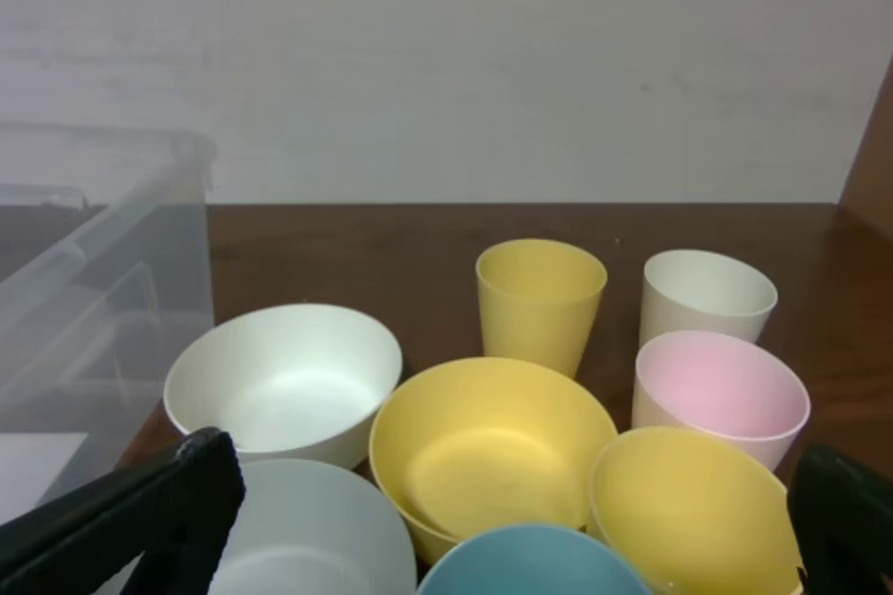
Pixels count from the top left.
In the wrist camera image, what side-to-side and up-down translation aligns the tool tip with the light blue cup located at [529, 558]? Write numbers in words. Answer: right by zero inches; down by four inches
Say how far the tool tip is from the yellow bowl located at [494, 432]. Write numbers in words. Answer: ten inches
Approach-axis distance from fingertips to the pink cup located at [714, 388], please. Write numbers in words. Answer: seven inches
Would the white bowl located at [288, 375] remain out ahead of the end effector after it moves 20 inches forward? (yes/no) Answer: no
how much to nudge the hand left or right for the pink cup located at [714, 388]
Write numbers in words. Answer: right by four inches
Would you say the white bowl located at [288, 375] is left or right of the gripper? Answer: left
